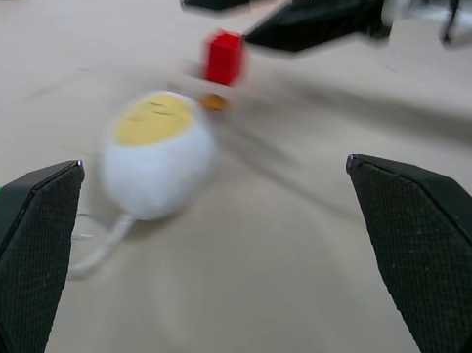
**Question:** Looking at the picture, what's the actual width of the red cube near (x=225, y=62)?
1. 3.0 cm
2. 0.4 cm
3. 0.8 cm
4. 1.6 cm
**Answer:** 1

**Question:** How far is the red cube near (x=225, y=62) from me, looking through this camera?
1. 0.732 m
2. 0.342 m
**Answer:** 2

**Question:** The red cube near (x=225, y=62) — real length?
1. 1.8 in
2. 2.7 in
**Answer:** 1

